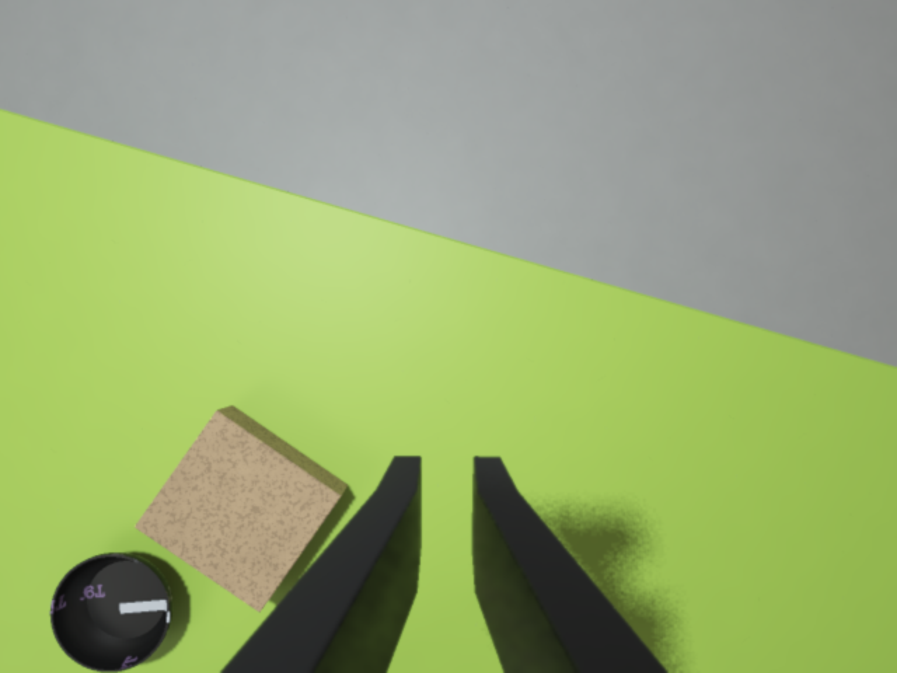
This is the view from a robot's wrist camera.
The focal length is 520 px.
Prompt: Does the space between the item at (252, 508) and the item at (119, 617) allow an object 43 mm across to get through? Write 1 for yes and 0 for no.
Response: 0

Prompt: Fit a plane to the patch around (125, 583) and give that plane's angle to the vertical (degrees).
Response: 90

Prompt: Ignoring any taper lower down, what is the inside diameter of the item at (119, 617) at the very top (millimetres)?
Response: 84

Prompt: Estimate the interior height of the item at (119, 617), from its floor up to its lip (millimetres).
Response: 20

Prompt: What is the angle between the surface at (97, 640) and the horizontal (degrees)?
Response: 47

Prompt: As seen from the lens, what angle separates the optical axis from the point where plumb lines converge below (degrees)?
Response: 1

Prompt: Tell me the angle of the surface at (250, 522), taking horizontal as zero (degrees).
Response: 0

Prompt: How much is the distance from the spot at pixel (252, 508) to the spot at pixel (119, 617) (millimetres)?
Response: 148

